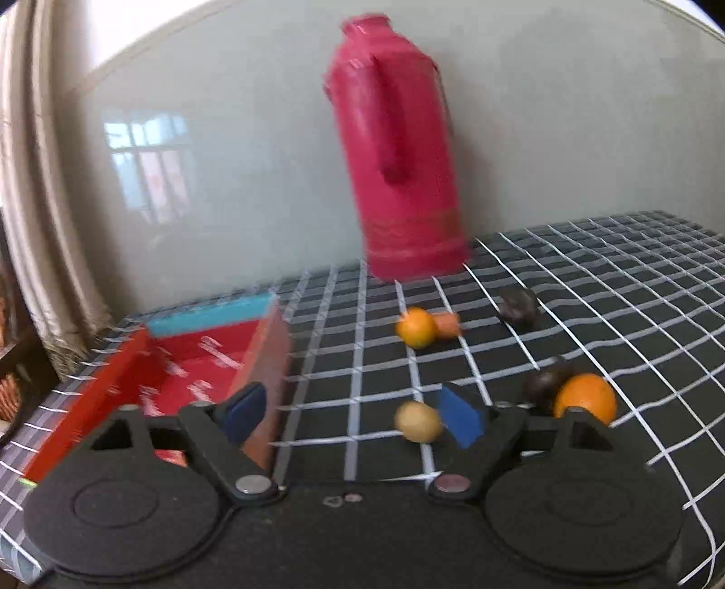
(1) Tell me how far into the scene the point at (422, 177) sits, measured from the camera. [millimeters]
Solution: 378 millimeters.
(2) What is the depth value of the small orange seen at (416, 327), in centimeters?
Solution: 27.8 centimeters.
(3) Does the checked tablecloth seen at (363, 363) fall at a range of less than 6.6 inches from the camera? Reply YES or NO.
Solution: NO.
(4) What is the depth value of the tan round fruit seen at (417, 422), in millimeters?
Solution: 186 millimeters.
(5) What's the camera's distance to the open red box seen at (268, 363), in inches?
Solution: 9.8 inches.
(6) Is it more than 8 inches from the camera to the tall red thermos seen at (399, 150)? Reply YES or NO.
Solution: YES.
